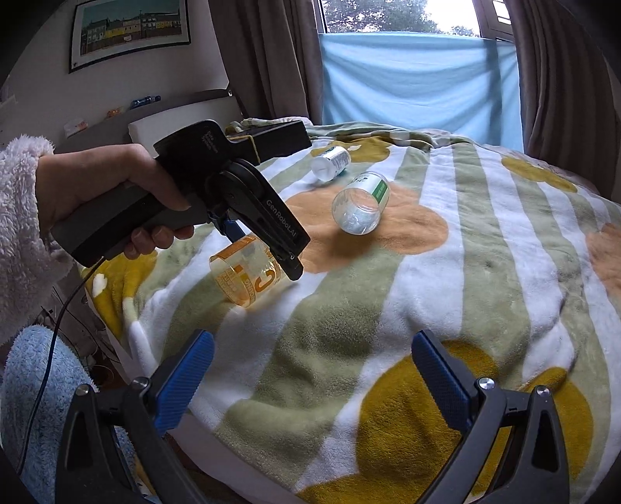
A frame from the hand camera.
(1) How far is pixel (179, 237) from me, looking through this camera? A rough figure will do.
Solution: About 157 mm.
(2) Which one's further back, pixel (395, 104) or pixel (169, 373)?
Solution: Pixel (395, 104).
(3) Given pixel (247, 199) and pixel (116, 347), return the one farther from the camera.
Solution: Pixel (116, 347).
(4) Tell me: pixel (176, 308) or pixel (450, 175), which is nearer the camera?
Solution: Pixel (176, 308).
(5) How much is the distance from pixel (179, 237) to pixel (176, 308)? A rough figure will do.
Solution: About 122 mm.
